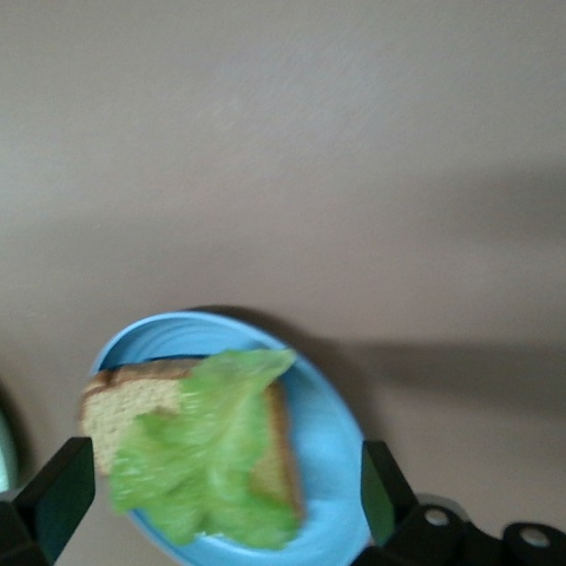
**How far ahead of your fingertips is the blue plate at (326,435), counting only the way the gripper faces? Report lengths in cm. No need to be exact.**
10 cm.

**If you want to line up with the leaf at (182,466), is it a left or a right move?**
Left.

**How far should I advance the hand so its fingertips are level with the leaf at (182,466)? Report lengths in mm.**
86 mm.

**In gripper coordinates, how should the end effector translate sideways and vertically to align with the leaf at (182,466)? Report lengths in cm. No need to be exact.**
Left 3 cm, down 5 cm.

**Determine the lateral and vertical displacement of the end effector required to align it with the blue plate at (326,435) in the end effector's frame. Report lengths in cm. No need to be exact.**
Right 5 cm, down 4 cm.

